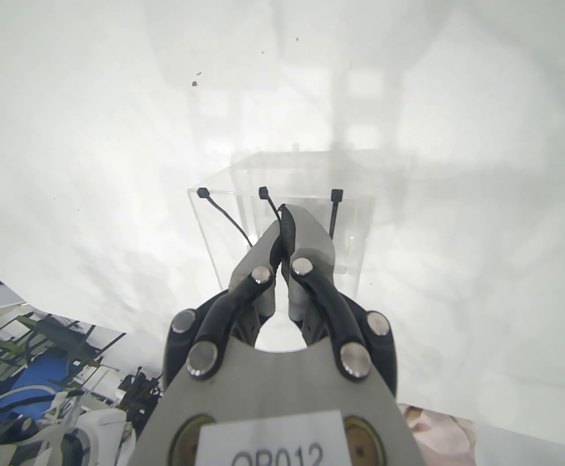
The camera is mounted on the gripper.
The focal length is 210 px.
the spot at pixel (x=481, y=56) range from camera: 8 centimeters
viewer distance to the spot at pixel (x=308, y=43): 9 centimeters
the spot at pixel (x=211, y=324) distance to camera: 7 centimeters
the spot at pixel (x=194, y=137) observed depth: 13 centimeters
d(the spot at pixel (x=211, y=324), the spot at pixel (x=467, y=392)): 31 centimeters
nearer item, the spot at pixel (x=421, y=27) vs the spot at pixel (x=467, y=392): the spot at pixel (x=421, y=27)
the spot at pixel (x=80, y=125) depth estimate: 14 centimeters
